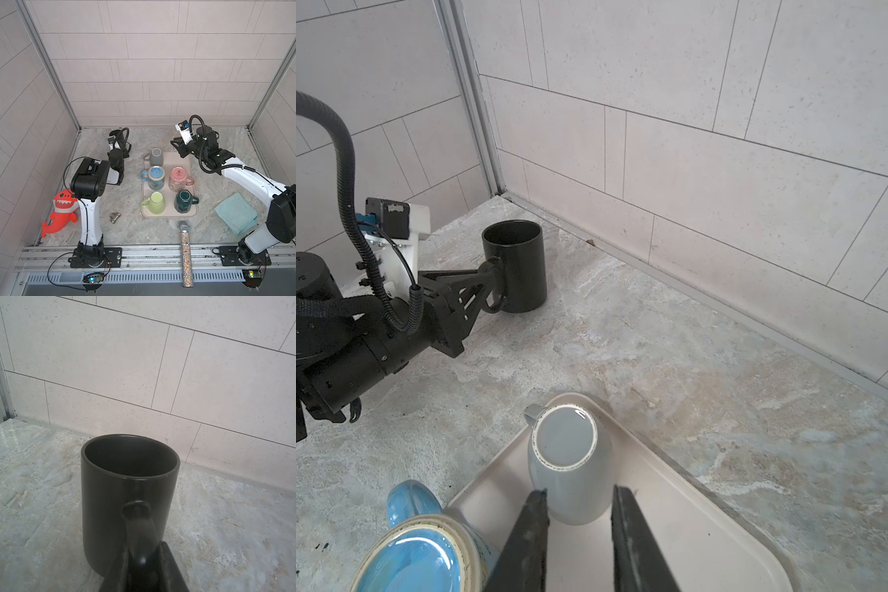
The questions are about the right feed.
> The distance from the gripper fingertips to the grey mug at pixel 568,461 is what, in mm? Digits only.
163
